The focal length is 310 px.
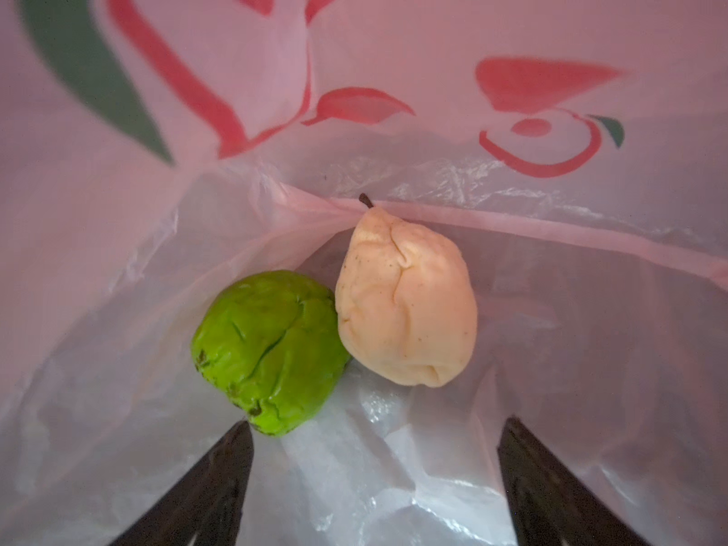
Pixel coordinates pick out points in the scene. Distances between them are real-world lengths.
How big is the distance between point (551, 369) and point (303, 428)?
0.135 m

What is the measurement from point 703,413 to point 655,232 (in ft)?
0.258

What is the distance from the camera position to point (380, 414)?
168mm

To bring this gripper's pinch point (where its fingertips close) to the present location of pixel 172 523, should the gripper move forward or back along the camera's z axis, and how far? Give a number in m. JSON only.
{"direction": "back", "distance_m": 0.032}

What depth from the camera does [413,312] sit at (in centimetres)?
13.0

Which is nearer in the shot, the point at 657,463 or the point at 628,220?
the point at 657,463

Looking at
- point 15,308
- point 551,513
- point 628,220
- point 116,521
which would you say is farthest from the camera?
point 15,308

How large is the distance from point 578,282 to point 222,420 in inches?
8.53

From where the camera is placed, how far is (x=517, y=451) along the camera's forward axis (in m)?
0.083

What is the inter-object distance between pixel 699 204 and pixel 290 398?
0.219m

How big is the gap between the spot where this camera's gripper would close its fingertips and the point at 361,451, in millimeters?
81

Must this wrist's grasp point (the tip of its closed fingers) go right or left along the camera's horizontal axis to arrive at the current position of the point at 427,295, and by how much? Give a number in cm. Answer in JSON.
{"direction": "right", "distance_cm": 2.5}

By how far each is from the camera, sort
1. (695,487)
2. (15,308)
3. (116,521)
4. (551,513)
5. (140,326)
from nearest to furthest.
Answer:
(551,513)
(695,487)
(116,521)
(140,326)
(15,308)

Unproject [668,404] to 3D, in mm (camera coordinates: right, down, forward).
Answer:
(134, 54, 132)

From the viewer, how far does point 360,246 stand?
14.5cm

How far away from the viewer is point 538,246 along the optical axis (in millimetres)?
166

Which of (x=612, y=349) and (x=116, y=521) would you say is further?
(x=116, y=521)

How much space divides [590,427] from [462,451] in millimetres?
59

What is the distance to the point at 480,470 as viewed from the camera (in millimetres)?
147

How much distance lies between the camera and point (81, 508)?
0.206 metres

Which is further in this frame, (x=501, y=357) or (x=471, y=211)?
(x=471, y=211)

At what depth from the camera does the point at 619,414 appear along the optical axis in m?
0.137

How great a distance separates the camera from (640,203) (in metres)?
0.156

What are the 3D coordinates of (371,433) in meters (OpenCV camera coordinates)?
(0.004, 0.080, 0.166)

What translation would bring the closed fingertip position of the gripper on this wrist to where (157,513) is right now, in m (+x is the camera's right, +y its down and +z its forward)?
(-0.044, -0.002, -0.030)

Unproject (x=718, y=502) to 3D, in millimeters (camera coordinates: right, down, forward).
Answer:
(141, 85, 120)

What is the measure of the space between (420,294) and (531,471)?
2.69 inches
